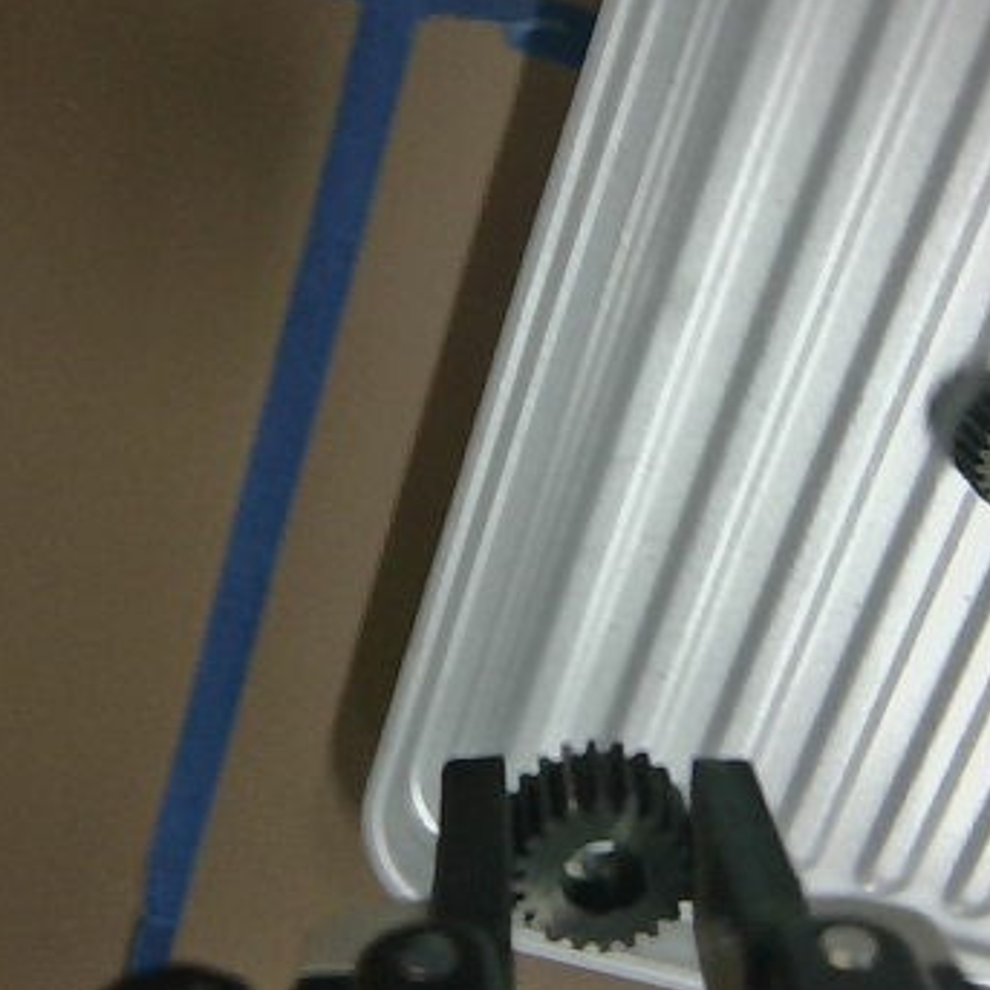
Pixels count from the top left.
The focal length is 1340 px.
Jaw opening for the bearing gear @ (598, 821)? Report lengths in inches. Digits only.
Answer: 0.7
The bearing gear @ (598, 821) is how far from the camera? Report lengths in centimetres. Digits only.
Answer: 14.4
